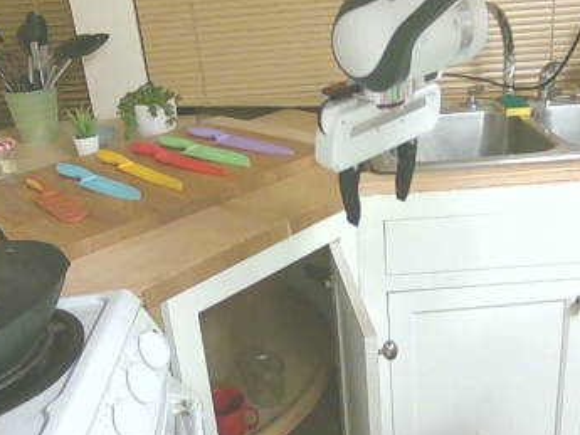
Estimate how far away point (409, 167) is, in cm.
93.0
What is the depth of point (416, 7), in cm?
60.9
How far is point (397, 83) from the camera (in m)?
0.676
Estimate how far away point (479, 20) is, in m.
0.713
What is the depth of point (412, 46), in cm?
64.4
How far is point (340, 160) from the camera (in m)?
0.819
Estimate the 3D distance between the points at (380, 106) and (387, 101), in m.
0.019
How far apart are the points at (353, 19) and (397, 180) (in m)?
0.331
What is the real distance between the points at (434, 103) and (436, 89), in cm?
2.3
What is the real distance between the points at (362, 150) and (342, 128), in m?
0.052
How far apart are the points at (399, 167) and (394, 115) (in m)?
0.097
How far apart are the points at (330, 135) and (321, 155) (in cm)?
3.2
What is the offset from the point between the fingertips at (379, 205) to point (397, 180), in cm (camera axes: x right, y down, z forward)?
2.7, -3.6, 1.2
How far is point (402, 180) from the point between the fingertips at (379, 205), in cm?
4.9
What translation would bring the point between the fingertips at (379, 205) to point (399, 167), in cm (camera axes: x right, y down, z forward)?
2.8, -5.4, -0.1
